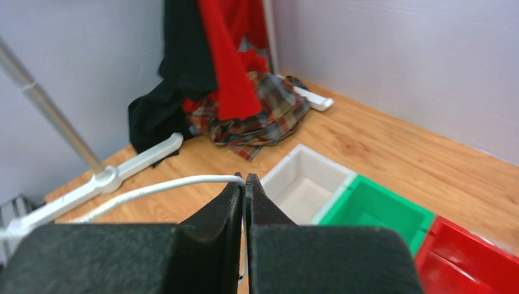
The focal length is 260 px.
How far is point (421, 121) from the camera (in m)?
0.590
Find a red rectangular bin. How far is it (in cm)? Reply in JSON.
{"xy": [464, 266], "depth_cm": 37.6}
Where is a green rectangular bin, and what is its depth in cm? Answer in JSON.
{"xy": [368, 205], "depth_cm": 44.7}
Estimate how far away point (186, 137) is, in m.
0.657
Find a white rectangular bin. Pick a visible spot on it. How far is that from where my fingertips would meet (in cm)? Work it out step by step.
Where the fingertips would meet: at (246, 180), depth: about 14.9 cm
White rectangular bin: at (305, 184), depth: about 52.6 cm
Forward = object depth - fingertip depth = 52.6 - 14.9 = 37.7 cm
Right of the fingertips: about 10.3 cm
Down from the fingertips: about 5.7 cm
Straight-line distance = sqrt(forward^2 + right^2 + down^2) = sqrt(37.7^2 + 10.3^2 + 5.7^2) = 39.5 cm
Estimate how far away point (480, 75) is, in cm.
46.2
